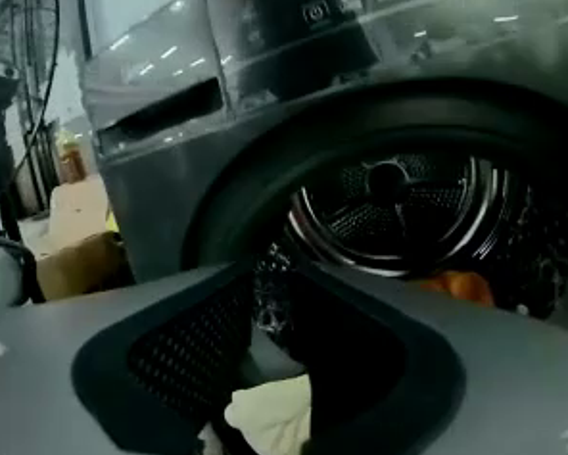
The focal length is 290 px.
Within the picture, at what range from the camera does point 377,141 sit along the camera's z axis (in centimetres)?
20.7

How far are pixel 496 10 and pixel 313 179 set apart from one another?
0.625 feet

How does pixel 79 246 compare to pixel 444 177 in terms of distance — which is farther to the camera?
pixel 79 246

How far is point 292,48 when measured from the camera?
182mm

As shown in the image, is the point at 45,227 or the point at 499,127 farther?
the point at 45,227

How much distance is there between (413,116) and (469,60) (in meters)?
0.06

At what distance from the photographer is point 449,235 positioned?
67.8 cm

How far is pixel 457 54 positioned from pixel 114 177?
351 mm

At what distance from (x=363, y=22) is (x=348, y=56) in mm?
27

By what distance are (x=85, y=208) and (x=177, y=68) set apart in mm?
1220

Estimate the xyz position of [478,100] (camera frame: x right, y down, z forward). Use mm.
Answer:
(142, -80, 171)

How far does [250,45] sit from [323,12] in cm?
6.3

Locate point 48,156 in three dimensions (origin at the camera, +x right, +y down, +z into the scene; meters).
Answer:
(-1.800, -0.410, 1.821)

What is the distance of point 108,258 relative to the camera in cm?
109.1

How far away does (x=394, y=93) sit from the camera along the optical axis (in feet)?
0.60

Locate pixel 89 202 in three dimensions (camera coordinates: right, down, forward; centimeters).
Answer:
(-85.1, -6.0, 115.3)

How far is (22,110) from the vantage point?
172.9 cm

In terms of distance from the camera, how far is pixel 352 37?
167 millimetres

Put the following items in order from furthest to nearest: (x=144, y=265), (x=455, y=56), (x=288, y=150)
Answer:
(x=144, y=265) > (x=288, y=150) > (x=455, y=56)

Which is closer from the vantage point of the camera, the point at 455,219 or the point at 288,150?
the point at 288,150

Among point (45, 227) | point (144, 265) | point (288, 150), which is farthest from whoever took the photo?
point (45, 227)

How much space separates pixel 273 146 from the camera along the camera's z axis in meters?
0.23

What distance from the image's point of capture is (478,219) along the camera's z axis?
628 mm
